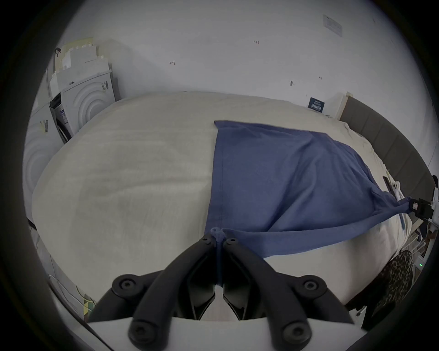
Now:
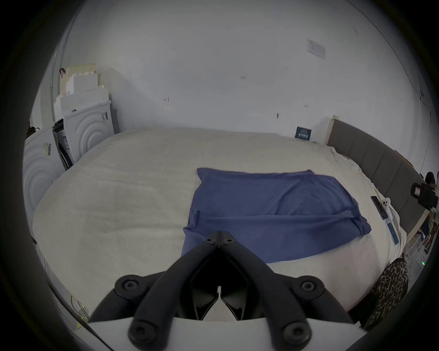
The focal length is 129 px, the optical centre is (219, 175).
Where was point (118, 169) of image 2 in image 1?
[121, 129]
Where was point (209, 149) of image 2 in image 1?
[223, 107]
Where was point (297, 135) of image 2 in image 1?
[310, 106]
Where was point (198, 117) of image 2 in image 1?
[207, 80]
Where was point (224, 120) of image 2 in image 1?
[235, 84]
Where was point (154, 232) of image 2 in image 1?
[166, 189]
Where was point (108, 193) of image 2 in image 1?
[110, 153]
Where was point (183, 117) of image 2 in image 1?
[190, 80]
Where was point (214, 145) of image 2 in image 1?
[228, 104]
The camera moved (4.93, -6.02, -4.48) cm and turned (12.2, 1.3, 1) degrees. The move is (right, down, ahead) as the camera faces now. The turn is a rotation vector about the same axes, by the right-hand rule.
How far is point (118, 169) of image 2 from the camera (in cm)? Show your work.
Match in image 1: (121, 129)
Lens distortion: too large to triangulate
Depth ≈ 45.3 cm
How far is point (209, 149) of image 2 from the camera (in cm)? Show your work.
Match in image 1: (223, 107)
Lens distortion: too large to triangulate
Depth ≈ 64.5 cm
